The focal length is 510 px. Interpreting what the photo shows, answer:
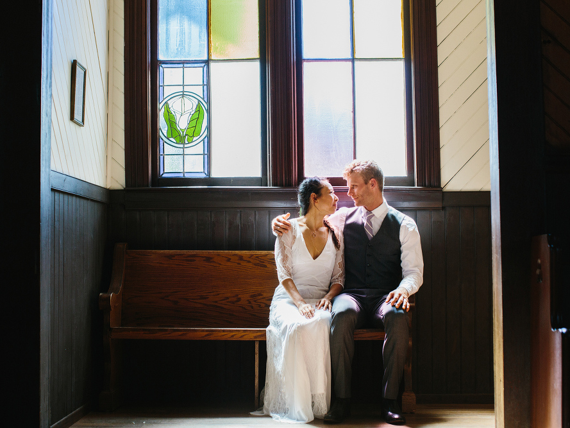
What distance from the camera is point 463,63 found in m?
3.53

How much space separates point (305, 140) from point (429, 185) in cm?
93

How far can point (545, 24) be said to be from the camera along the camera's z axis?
7.25 ft

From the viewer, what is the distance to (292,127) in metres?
3.56

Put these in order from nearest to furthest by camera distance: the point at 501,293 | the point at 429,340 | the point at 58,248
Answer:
the point at 501,293, the point at 58,248, the point at 429,340

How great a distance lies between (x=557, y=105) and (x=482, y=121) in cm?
133

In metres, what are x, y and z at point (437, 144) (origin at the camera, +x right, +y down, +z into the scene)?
(1.06, -0.48, 3.54)

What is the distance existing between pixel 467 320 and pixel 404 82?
5.66ft

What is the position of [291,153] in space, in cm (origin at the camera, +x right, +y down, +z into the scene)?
(4, -42, 356)

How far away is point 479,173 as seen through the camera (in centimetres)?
351

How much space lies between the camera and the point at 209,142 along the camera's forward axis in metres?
3.62

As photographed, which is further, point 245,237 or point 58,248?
point 245,237

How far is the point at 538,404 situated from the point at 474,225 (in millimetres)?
1650

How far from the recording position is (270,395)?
2.90 metres

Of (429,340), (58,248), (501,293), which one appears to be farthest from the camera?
(429,340)

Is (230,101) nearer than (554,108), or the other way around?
(554,108)

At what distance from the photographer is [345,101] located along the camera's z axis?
12.0 ft

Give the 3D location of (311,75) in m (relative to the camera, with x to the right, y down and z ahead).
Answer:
(0.19, -1.00, 3.66)

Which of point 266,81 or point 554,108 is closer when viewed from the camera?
point 554,108

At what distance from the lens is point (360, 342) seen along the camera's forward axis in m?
3.41

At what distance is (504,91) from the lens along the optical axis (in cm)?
217

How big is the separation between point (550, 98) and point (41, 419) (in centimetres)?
269

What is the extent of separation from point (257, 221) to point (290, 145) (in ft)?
1.91
